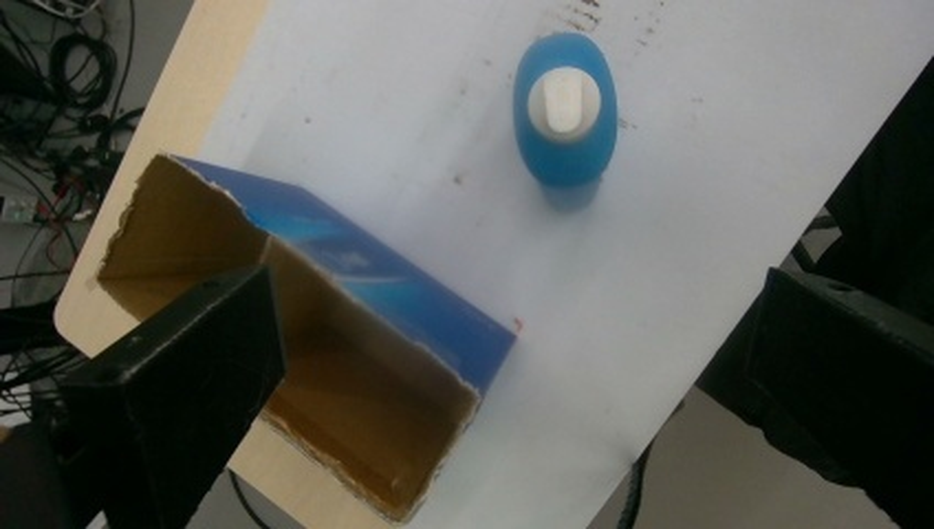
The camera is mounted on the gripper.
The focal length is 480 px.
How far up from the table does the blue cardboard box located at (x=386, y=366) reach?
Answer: 6.5 in
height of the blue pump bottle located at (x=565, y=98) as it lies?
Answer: 7.8 in
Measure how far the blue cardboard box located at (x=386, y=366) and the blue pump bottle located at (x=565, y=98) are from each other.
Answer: 11.9 in
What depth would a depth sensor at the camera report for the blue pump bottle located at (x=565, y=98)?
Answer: 8.2 in
